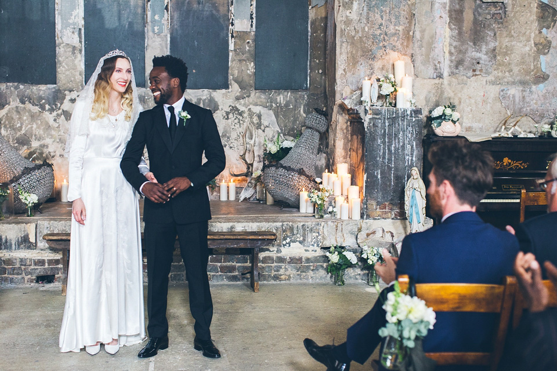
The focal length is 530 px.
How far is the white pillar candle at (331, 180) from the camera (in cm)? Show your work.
Opposite edges: (332, 172), (330, 189)
True size ≈ 18.7 cm
Apparent size = √((332 - 330)² + (189 - 172)²) = 17 px
Distance from the camera = focal length × true size / apparent size = 530 × 18.7 / 17 = 583.0 cm
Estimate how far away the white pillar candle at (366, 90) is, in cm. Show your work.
Opposite edges: (368, 79), (367, 104)
True size ≈ 25.5 cm
Apparent size = √((368 - 367)² + (104 - 79)²) = 25 px
Distance from the camera = focal length × true size / apparent size = 530 × 25.5 / 25 = 540.6 cm
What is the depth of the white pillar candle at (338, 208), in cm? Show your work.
Opposite edges: (339, 195), (340, 218)
True size ≈ 23.2 cm
Apparent size = √((340 - 339)² + (218 - 195)²) = 23 px
Distance from the camera = focal length × true size / apparent size = 530 × 23.2 / 23 = 534.6 cm
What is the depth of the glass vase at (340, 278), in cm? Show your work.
Opposite edges: (340, 269), (340, 285)
True size ≈ 15.6 cm
Apparent size = 285 - 269 = 16 px
Distance from the camera = focal length × true size / apparent size = 530 × 15.6 / 16 = 516.8 cm
